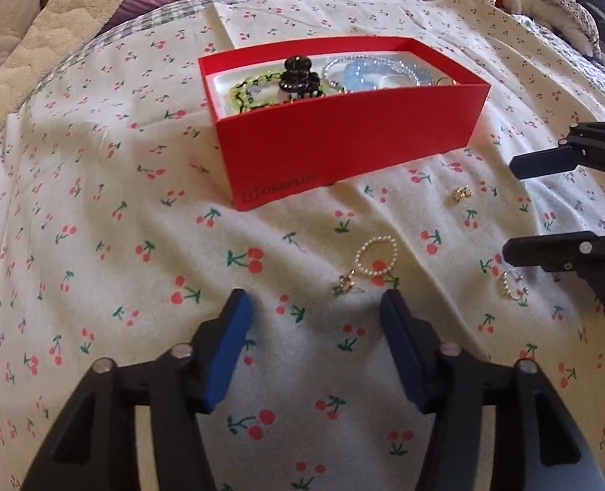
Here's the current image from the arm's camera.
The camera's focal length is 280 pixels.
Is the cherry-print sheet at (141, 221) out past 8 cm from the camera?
Yes
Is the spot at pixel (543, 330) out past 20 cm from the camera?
No
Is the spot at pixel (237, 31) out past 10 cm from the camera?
Yes
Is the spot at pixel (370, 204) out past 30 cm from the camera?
No
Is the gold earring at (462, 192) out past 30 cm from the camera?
No
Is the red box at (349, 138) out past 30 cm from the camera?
No
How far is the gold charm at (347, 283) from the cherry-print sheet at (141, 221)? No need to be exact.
Roughly 11 cm
